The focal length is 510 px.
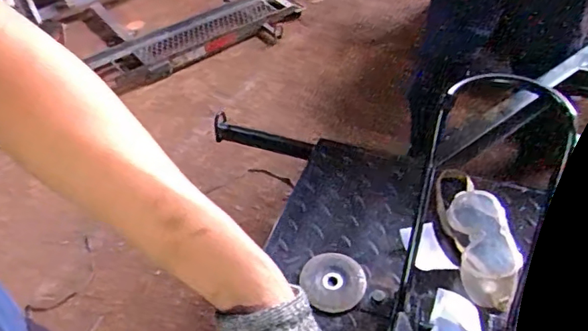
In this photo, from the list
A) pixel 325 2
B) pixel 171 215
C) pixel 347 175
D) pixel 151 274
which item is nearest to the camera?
pixel 171 215

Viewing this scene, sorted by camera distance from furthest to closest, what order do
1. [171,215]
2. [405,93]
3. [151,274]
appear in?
[405,93] → [151,274] → [171,215]

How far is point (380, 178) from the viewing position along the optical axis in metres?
0.869

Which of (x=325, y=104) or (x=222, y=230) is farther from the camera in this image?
(x=325, y=104)

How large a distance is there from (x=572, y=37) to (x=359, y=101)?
68.0cm

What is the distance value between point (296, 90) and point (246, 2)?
60.8 centimetres

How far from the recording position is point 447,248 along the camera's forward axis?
0.764 metres

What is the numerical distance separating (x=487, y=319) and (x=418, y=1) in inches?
69.71

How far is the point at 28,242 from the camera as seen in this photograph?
1.494 m

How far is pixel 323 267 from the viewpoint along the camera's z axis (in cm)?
75.9

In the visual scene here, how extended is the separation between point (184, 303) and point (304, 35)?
1242mm

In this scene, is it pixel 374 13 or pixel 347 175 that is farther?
pixel 374 13

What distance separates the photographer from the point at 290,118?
192.0 centimetres

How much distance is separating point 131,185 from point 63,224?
4.550 ft

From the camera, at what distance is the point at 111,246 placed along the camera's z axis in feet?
4.974

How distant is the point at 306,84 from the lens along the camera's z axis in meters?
1.958

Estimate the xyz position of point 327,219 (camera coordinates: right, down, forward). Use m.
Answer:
(0.056, 0.089, 0.849)

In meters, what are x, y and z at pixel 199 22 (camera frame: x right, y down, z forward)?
(-0.420, -0.633, 2.278)

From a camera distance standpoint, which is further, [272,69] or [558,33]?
[272,69]

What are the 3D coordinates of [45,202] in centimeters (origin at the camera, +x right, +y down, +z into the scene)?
(-77.2, 11.5, 159.6)

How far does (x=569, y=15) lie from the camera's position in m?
1.401

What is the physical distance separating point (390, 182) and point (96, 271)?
3.166 feet

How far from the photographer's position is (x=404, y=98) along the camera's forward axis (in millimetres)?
1758
